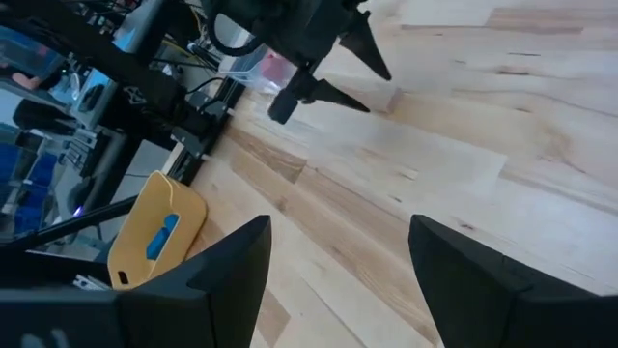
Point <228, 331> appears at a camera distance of 6.7 cm.
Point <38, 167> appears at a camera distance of 421.4 cm.
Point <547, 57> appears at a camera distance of 28.7 cm.
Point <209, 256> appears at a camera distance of 7.4 cm.
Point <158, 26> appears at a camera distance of 98.4 cm.
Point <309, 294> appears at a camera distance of 36.6 cm.
